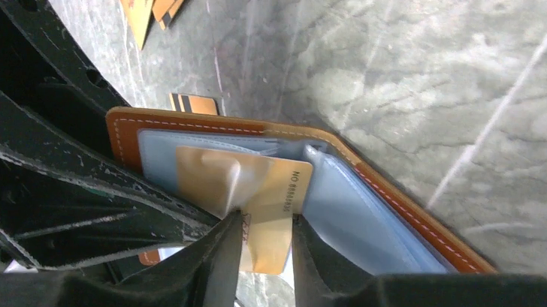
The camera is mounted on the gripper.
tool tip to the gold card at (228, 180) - 2.8cm.
